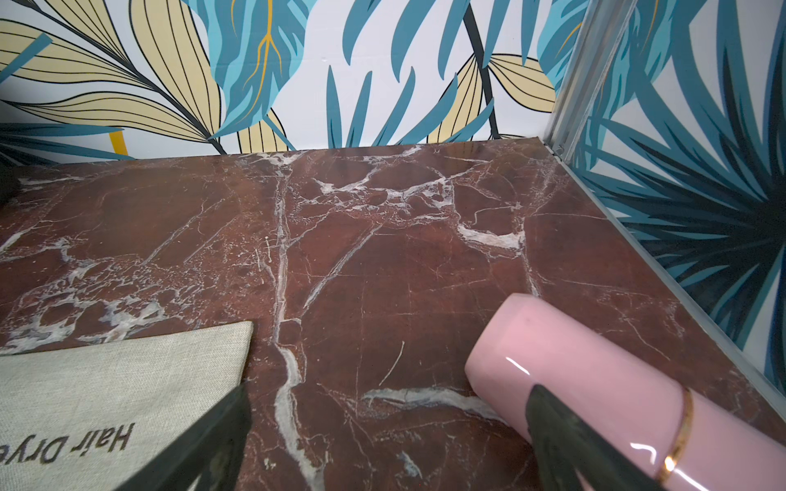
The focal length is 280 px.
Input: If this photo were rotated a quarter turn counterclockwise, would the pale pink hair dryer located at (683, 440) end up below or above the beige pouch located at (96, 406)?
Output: above
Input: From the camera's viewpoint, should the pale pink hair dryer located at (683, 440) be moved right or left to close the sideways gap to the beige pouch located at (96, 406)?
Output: left
